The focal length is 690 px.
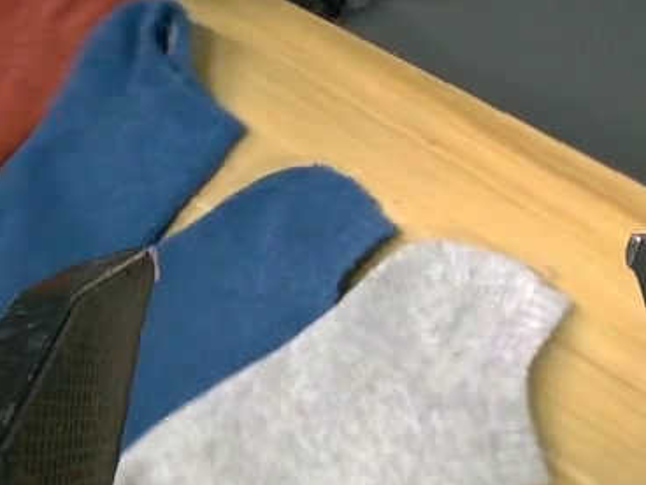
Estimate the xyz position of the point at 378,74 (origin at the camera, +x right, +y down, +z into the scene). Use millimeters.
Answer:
(24, -72, 290)

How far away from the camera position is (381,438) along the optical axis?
241 mm

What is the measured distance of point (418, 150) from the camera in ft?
0.90

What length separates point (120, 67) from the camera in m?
0.31

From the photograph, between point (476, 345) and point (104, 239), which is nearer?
point (476, 345)

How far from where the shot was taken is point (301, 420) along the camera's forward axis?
0.25 meters

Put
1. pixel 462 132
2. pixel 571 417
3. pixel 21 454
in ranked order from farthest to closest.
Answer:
1. pixel 462 132
2. pixel 571 417
3. pixel 21 454

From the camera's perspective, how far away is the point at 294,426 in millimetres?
248

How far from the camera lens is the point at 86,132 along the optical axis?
308 millimetres

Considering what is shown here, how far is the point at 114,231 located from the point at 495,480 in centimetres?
17.8

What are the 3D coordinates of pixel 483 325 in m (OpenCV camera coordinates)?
(0.056, 0.029, 0.241)

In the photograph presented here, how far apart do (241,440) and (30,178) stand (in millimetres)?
151

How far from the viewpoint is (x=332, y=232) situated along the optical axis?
0.863 feet

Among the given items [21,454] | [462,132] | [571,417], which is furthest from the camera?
[462,132]

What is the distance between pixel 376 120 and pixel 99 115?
0.13 metres

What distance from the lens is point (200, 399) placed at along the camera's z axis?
0.26 m

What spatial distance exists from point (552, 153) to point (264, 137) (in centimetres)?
11.9

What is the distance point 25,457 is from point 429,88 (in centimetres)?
24.3

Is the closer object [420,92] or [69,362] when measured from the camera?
[69,362]

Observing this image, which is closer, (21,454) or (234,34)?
(21,454)

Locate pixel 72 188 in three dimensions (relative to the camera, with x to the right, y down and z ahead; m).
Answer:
(-0.109, -0.023, 0.301)

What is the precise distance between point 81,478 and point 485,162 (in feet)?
0.71

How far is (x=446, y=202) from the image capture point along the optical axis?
264mm
